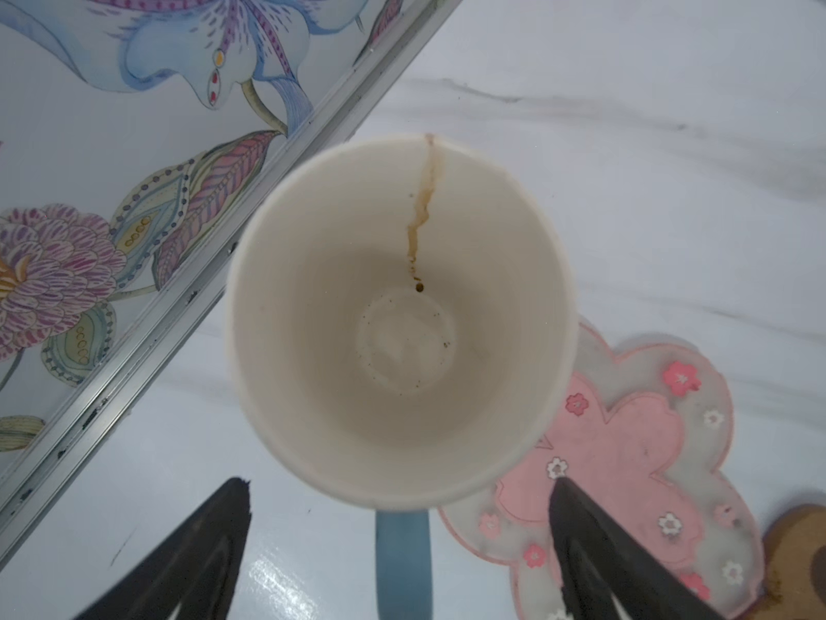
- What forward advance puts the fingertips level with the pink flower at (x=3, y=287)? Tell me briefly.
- It's 9.5 cm.
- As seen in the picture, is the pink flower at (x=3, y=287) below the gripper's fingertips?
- No.
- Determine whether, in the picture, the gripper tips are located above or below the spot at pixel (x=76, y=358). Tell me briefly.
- The gripper tips appear below the spot at pixel (x=76, y=358) in the picture.
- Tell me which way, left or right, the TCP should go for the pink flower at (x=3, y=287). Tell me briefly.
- left
